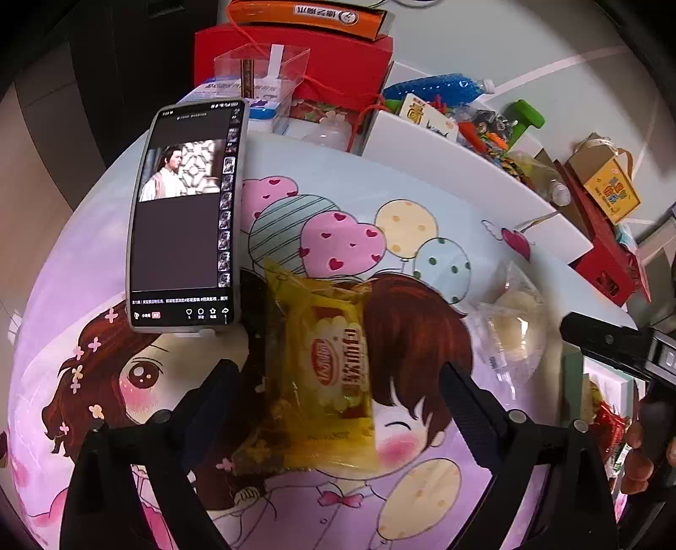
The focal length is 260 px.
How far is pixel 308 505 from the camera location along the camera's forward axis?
4.41 inches

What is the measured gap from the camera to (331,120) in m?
0.340

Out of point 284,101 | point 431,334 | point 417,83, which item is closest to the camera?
point 431,334

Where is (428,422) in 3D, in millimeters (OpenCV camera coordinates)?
(60, 86, 148)

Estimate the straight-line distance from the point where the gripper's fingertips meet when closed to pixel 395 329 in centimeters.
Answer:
5.6

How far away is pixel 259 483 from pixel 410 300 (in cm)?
15.6

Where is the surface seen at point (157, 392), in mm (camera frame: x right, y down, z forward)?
(-104, 58, 115)

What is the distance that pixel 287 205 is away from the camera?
191 millimetres

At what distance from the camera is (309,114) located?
34.5 centimetres

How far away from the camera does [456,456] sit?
0.142m

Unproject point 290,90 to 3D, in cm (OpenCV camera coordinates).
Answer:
(-6.2, -27.0, 26.9)

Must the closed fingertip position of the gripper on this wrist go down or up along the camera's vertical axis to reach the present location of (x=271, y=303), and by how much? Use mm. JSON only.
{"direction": "up", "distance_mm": 28}

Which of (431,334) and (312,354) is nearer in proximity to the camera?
(312,354)

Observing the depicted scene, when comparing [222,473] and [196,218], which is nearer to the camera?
[222,473]

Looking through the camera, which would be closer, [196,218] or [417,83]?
[196,218]

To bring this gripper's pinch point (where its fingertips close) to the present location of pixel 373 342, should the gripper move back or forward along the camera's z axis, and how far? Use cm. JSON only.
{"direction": "forward", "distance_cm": 3.2}

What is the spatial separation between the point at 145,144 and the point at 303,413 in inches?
7.72

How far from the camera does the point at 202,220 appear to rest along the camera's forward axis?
135 millimetres

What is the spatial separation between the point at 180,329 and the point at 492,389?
0.225m

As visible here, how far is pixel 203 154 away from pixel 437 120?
33.9cm

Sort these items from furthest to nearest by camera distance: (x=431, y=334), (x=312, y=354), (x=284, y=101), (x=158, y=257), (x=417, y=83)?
(x=417, y=83) → (x=284, y=101) → (x=431, y=334) → (x=158, y=257) → (x=312, y=354)

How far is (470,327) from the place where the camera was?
0.608 feet

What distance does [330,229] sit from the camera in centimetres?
19.0

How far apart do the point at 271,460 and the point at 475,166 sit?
1.097 feet

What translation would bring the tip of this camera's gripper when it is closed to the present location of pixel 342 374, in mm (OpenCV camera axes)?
(3, 1, -24)

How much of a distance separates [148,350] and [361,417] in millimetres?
127

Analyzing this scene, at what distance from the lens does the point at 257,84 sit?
259 mm
